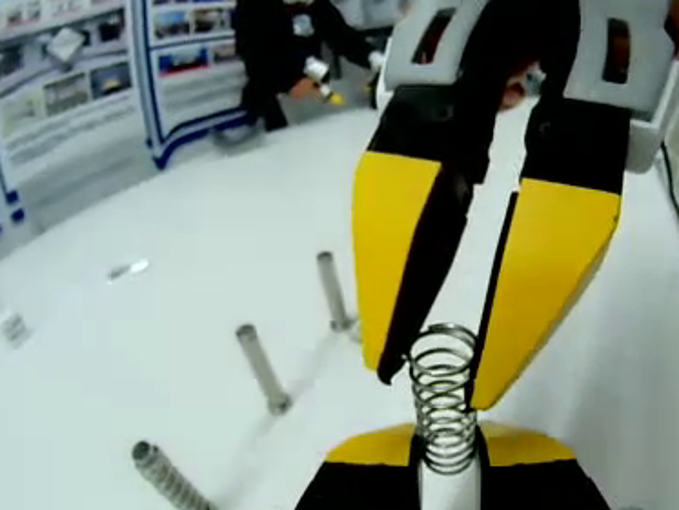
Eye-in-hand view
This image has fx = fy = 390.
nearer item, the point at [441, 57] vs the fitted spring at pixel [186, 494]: the point at [441, 57]
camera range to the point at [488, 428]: 9.6 centimetres
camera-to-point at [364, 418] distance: 19.9 centimetres
